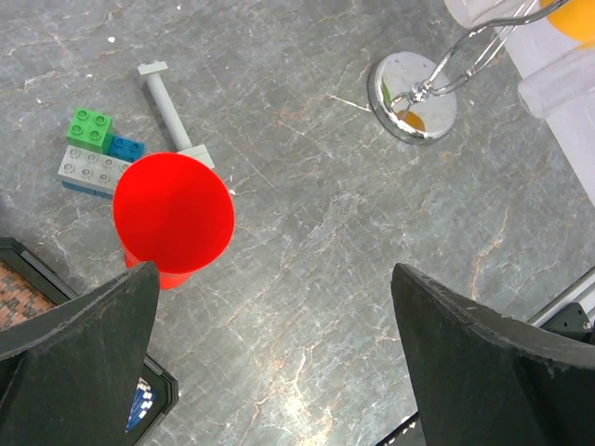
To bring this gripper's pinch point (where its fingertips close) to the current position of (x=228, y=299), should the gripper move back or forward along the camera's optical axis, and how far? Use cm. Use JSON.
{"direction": "forward", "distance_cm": 28.3}

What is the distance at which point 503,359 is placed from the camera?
0.253ft

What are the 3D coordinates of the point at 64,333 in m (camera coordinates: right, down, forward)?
(-0.050, 0.023, 0.083)

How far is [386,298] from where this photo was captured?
50.7 centimetres

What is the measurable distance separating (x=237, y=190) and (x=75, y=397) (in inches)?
15.34

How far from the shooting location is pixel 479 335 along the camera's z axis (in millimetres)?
86

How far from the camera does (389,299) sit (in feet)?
1.666

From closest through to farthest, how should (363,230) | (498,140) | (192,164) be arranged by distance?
(192,164) < (363,230) < (498,140)

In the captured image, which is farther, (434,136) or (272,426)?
(434,136)

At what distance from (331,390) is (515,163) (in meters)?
0.473

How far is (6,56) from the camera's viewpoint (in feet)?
1.333

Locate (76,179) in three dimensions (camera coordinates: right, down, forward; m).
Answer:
(-0.208, -0.041, 0.369)

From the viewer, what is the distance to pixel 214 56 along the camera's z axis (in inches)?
19.67

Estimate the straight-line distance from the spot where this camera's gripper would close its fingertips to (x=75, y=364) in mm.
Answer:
76

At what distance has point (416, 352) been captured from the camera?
12.4cm

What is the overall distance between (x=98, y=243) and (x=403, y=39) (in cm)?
53.4

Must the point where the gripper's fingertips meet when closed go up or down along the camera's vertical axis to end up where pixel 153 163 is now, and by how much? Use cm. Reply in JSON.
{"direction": "up", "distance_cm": 6.1}

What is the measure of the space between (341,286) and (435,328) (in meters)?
0.382

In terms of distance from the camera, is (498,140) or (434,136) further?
(498,140)

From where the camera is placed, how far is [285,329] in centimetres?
44.8

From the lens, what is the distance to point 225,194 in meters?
0.286

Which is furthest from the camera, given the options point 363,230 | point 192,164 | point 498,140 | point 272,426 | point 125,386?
point 498,140

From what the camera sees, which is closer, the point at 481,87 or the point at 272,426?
the point at 272,426

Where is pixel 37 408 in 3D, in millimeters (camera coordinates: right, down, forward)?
(-48, 35, 72)

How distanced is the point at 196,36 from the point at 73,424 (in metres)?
0.502

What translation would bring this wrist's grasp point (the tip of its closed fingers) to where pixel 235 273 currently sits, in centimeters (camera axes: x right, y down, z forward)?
(-6.1, 3.7, 29.3)

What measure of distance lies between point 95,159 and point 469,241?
19.43 inches
